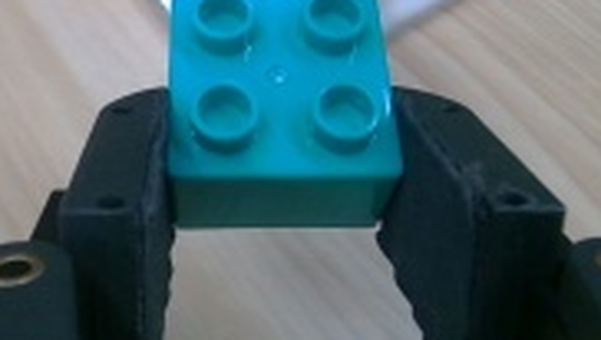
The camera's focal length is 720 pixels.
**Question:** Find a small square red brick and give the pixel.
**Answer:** I can't see the small square red brick here.

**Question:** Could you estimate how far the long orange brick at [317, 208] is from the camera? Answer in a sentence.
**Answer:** I don't see the long orange brick anywhere in the frame.

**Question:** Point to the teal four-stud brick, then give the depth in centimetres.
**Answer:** [282, 110], 9.7 cm

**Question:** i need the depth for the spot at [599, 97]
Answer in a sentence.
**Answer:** Measured from the camera, the spot at [599, 97] is 20.5 cm away.

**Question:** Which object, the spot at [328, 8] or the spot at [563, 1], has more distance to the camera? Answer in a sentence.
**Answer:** In terms of distance to the camera, between the spot at [328, 8] and the spot at [563, 1] the larger belongs to the spot at [563, 1].

